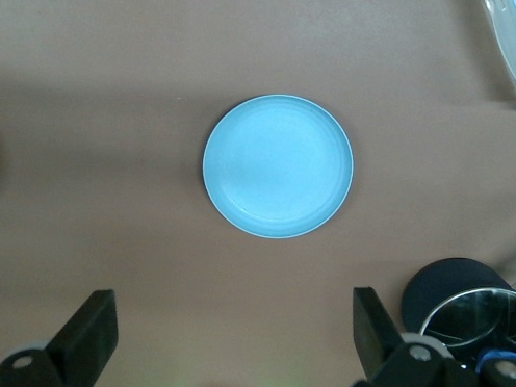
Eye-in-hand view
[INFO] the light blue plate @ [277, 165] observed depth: 21.8 in
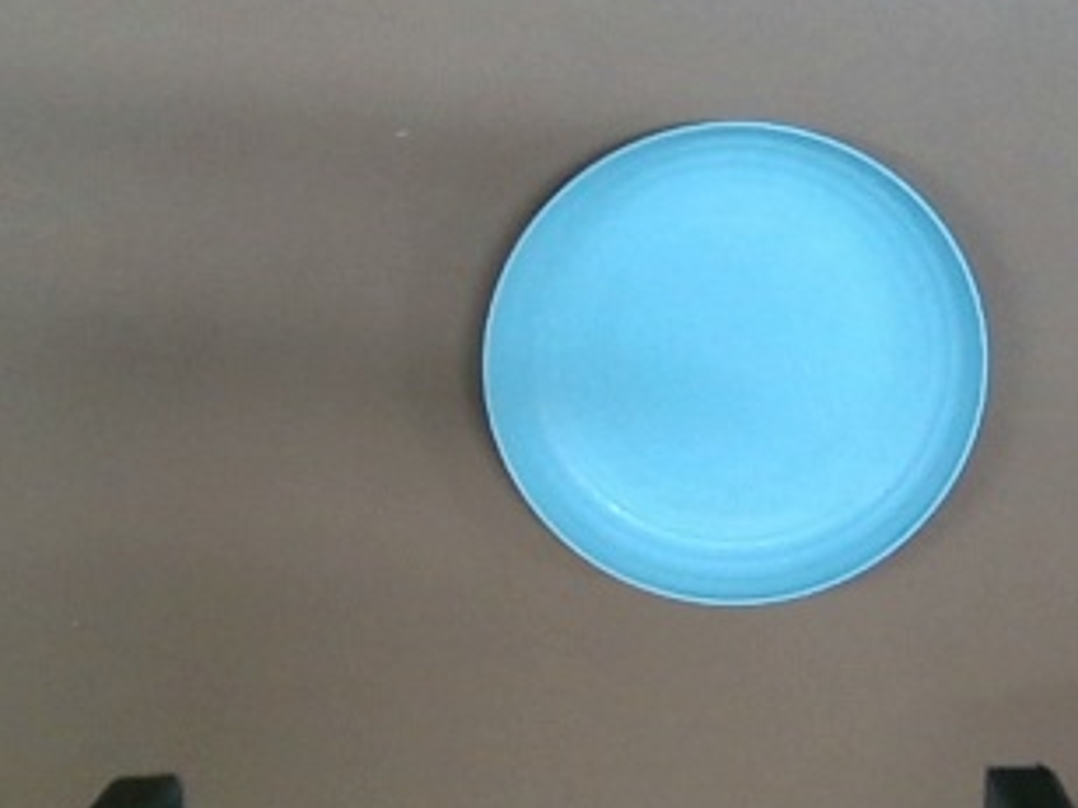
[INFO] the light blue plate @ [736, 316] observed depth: 21.7 in
